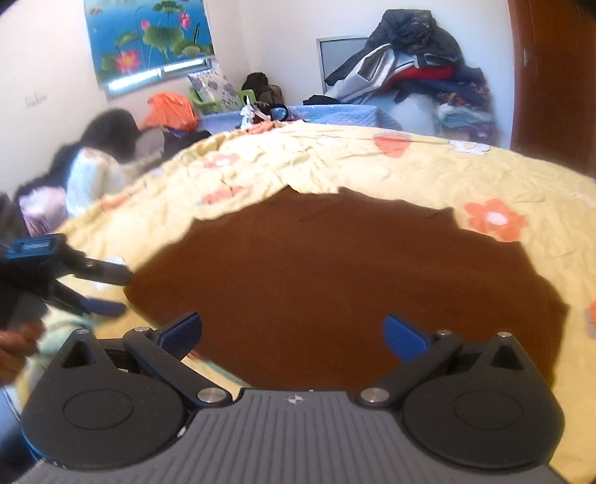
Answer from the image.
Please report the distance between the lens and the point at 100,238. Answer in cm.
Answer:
approx. 40.8 cm
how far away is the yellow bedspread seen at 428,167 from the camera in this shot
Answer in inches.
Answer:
approx. 16.6 in
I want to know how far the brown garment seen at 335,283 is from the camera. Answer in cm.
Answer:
approx. 24.2 cm
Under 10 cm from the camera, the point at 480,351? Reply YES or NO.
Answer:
YES
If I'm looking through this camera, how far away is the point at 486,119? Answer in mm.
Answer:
approx. 1401 mm
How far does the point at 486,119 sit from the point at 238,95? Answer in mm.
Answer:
approx. 2174 mm
